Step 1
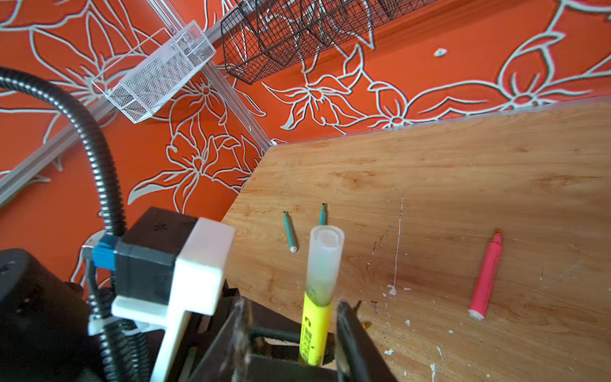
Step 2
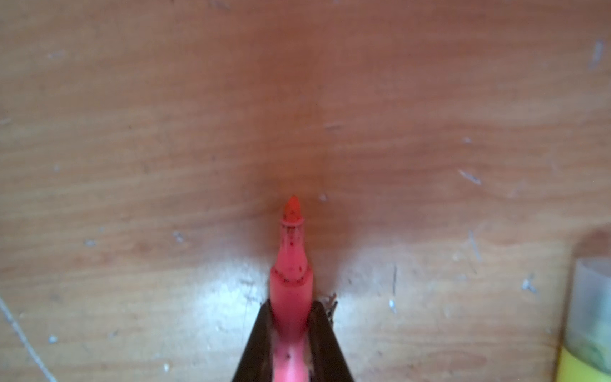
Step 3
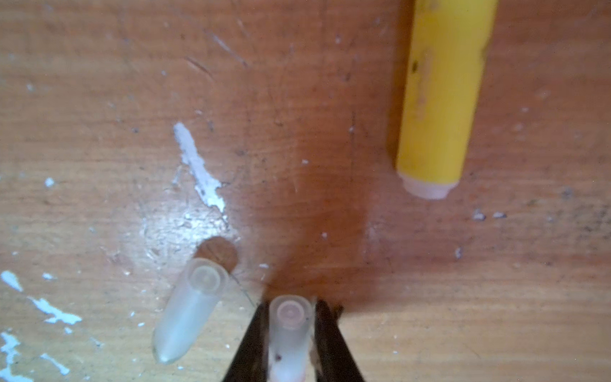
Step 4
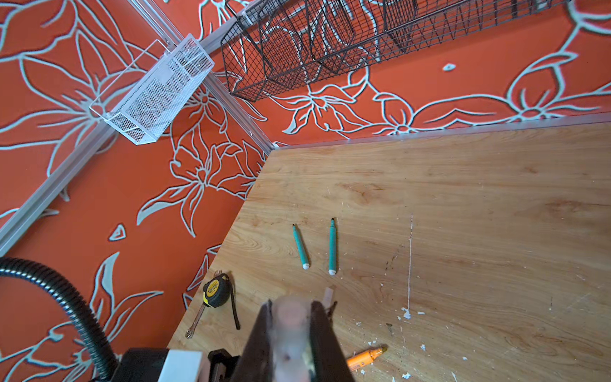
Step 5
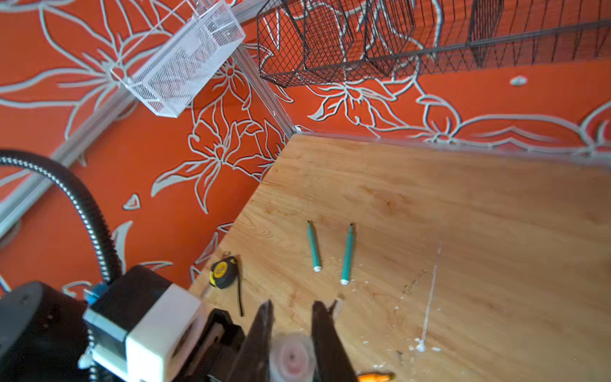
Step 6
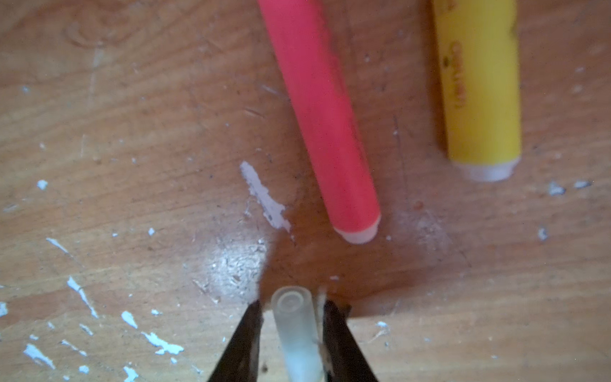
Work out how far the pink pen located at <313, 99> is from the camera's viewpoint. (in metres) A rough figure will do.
0.06 m

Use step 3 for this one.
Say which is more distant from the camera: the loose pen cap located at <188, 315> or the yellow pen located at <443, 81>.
The loose pen cap

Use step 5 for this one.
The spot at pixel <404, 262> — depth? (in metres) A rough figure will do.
0.46 m

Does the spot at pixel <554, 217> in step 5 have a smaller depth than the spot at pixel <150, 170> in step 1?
Yes

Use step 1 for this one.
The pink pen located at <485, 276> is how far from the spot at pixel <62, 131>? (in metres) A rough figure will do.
0.82 m

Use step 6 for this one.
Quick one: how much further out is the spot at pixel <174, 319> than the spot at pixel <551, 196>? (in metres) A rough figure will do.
0.03 m

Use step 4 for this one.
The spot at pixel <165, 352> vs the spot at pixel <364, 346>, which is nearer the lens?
The spot at pixel <165, 352>

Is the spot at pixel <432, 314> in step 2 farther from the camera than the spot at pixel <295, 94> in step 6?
Yes

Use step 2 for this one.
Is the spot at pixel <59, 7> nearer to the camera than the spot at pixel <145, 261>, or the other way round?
The spot at pixel <59, 7>

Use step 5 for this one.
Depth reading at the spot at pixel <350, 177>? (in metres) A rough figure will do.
0.63 m

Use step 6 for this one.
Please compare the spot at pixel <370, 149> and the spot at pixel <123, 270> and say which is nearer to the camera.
The spot at pixel <370, 149>

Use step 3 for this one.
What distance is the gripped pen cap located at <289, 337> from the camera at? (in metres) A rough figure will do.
0.09 m

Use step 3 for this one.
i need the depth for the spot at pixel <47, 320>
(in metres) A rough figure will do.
0.10 m

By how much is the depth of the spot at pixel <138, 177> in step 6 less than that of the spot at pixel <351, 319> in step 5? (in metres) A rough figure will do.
0.37 m

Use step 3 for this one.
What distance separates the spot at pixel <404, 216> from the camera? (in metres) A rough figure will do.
0.08 m

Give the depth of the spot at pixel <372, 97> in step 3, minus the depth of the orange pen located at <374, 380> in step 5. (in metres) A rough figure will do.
-0.32 m

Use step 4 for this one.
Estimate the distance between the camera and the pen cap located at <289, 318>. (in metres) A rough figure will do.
0.08 m

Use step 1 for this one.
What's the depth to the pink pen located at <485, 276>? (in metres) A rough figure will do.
0.33 m

